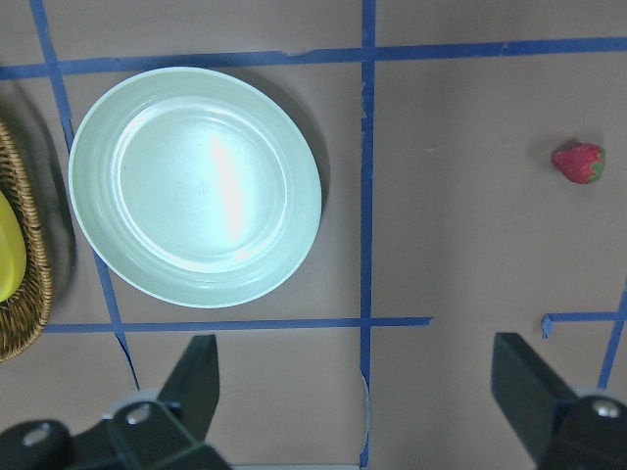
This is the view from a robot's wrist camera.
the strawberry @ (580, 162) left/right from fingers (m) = 0.177 to the right
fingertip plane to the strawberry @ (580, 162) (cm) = 20.1
